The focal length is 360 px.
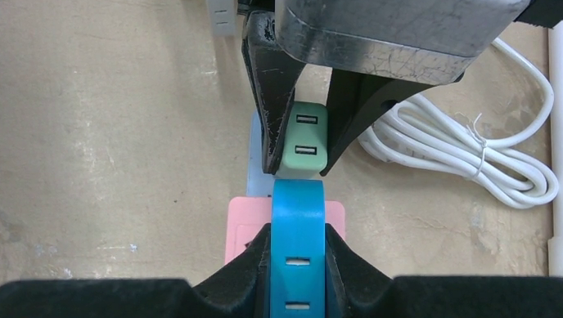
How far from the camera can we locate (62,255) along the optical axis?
9.48 inches

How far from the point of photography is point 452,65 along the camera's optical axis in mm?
69

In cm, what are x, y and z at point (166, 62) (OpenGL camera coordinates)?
(-8.7, 7.4, -27.8)

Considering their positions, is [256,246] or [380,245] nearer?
[256,246]

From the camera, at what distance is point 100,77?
27.0cm

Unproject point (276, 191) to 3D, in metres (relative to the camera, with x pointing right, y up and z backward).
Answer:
(-0.002, -0.010, -0.112)

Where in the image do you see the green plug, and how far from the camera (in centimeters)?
(305, 146), 20.1 centimeters

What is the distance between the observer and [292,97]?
0.163 metres

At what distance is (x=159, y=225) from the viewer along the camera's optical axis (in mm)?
251

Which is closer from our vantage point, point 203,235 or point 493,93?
point 203,235

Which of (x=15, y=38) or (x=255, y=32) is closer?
(x=255, y=32)

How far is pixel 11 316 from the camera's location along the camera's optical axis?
33 mm

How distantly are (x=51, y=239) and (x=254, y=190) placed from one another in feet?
0.457

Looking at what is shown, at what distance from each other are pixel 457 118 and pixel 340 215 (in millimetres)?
177

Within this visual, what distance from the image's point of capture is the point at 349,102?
176 mm

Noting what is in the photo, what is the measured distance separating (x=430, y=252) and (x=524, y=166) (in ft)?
0.321

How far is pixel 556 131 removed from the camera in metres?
0.285

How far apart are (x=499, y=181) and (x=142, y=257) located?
267mm

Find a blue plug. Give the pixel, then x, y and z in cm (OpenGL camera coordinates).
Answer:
(298, 278), at (0.5, -3.5, -10.4)

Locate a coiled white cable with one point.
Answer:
(457, 150)
